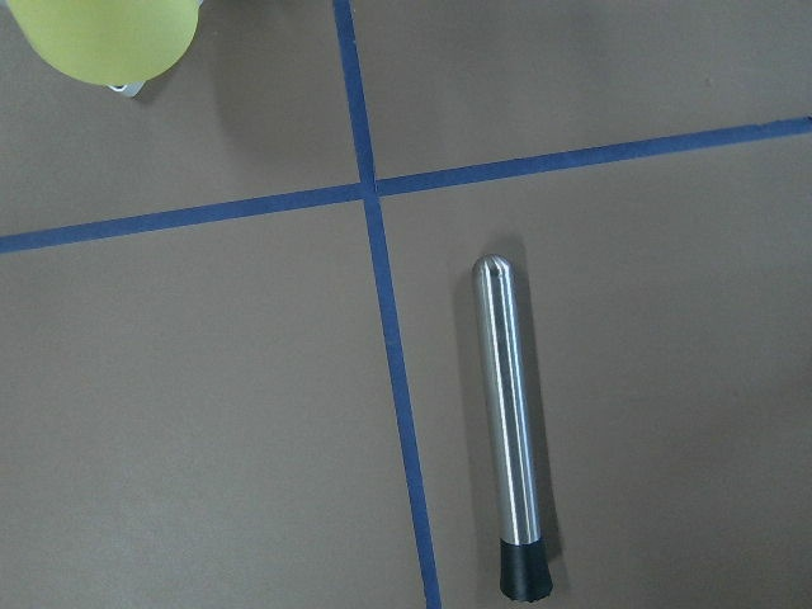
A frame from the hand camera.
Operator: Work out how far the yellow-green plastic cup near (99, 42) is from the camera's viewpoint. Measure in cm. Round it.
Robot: 24
